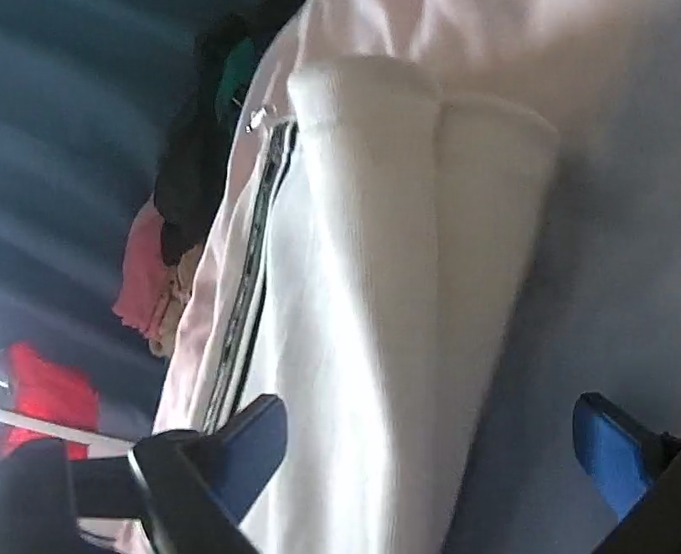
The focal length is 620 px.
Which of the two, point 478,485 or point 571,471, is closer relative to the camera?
point 571,471

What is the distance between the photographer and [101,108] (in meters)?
1.485

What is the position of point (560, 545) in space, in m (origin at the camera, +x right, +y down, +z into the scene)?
(0.059, 0.076, 0.155)

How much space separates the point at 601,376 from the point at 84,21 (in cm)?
160.6

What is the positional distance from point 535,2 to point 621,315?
153 millimetres

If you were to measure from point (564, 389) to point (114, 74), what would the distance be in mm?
1557

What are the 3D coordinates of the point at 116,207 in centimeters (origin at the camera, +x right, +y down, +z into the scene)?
(-58.8, -17.6, 155.5)

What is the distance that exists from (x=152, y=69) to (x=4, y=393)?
2.864 feet

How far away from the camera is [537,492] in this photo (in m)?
0.169

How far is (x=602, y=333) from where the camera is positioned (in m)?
0.167

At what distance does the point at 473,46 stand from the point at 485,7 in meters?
0.022

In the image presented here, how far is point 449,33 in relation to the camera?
28.9 cm

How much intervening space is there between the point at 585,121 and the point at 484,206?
7.0cm

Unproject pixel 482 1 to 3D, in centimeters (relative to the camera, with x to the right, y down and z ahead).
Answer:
(6.6, -13.3, 27.5)

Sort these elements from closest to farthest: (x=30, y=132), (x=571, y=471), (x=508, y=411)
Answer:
(x=571, y=471)
(x=508, y=411)
(x=30, y=132)

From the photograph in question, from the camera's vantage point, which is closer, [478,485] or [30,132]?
[478,485]

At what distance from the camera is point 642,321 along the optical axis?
0.155 m

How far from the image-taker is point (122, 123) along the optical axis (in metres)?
1.515

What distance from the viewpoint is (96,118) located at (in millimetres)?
1488

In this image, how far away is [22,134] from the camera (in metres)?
1.426

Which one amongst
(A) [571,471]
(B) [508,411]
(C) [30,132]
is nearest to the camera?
(A) [571,471]

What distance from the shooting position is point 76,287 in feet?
5.053
